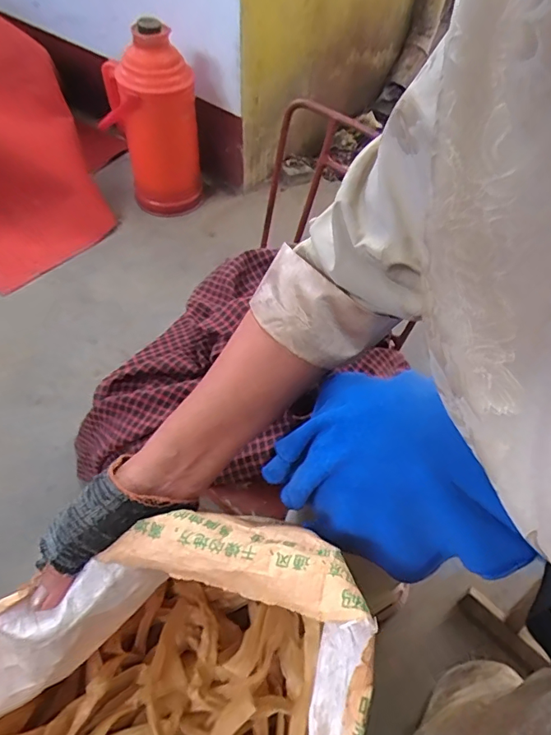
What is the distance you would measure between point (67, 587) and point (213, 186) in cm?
104.2

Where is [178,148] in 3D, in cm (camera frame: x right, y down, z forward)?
(-22.0, -50.1, 110.2)

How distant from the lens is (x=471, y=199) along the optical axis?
0.695 feet

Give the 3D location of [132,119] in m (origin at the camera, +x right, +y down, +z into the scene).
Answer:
(-0.284, -0.495, 0.962)

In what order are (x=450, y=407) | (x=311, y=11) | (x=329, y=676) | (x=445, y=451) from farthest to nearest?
(x=311, y=11), (x=445, y=451), (x=329, y=676), (x=450, y=407)

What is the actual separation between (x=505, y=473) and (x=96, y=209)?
131.2cm

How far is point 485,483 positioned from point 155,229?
3.338 feet

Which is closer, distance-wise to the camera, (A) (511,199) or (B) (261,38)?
(A) (511,199)

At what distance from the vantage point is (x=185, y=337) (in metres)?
0.61

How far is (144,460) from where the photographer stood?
13.91 inches

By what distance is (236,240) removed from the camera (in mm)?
1201

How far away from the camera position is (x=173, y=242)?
1152 mm

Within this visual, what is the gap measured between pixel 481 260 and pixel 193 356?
0.41 metres

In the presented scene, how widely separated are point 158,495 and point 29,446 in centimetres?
56.2

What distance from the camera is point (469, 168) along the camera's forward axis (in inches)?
8.21

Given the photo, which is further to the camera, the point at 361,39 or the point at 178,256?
the point at 361,39

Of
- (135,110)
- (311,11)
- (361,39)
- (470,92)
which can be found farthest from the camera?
(361,39)

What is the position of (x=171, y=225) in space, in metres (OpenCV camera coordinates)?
(-0.251, -0.343, 1.169)

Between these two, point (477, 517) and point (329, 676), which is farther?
point (477, 517)

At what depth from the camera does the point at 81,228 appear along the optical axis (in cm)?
128.8

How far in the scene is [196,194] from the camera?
116.9 cm

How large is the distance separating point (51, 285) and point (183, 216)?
0.36 m

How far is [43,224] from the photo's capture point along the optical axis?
46.81 inches
